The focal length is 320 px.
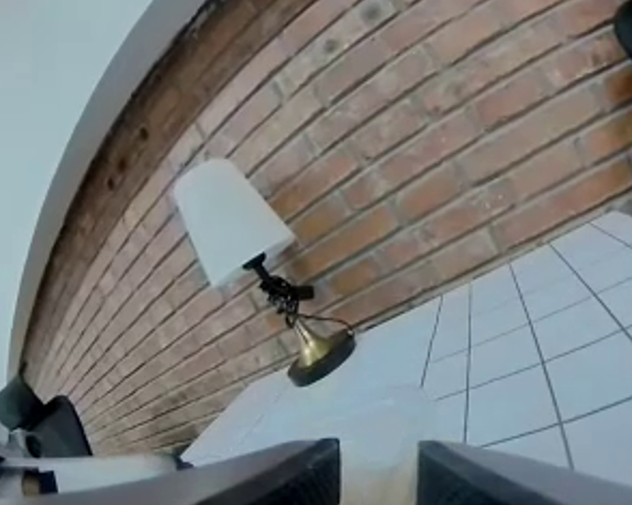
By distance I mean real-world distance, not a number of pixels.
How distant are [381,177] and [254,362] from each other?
52.4cm

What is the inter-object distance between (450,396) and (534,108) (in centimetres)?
42.7

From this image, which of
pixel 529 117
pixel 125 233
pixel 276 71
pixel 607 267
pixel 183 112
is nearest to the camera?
pixel 607 267

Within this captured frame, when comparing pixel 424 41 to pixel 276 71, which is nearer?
pixel 424 41

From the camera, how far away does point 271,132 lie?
1.951 ft

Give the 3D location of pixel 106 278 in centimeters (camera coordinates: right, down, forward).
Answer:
(-66.1, 6.9, 96.4)

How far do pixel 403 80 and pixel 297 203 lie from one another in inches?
10.94

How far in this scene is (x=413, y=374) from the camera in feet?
1.062

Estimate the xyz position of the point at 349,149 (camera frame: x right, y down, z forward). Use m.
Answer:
(0.053, -0.174, 0.539)

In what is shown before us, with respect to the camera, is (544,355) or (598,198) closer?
(544,355)

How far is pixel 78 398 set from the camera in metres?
1.442

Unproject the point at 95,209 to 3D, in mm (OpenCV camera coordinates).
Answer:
(-649, -134, 899)

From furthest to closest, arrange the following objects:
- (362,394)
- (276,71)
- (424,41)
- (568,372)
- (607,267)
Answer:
1. (276,71)
2. (424,41)
3. (362,394)
4. (607,267)
5. (568,372)

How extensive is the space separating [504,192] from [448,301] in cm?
19.3

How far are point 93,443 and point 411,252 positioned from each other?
7.051 ft

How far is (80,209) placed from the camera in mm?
937

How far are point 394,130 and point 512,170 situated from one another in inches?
7.71

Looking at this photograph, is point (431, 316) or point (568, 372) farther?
point (431, 316)

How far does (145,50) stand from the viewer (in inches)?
22.57

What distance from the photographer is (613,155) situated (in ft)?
1.171

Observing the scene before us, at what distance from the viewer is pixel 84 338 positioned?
117.2 cm

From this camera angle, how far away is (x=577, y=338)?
7.89 inches

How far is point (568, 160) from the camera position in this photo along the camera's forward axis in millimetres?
392
